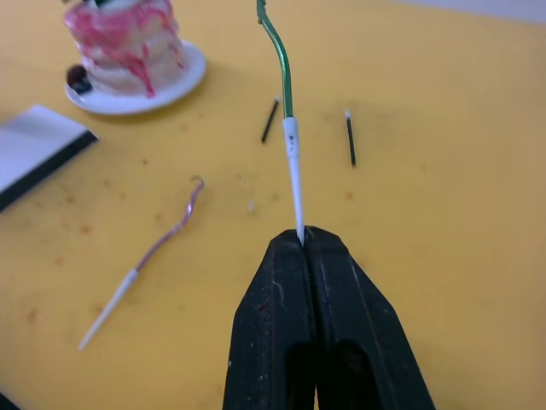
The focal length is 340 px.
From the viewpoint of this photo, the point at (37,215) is 8.7 in away.
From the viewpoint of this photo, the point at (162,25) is 9.5 in away.
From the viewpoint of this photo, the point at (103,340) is 6.7 in away.
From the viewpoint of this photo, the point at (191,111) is 11.3 in away.
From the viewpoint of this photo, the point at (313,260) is 3.0 in away.
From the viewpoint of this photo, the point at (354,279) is 2.8 in away.
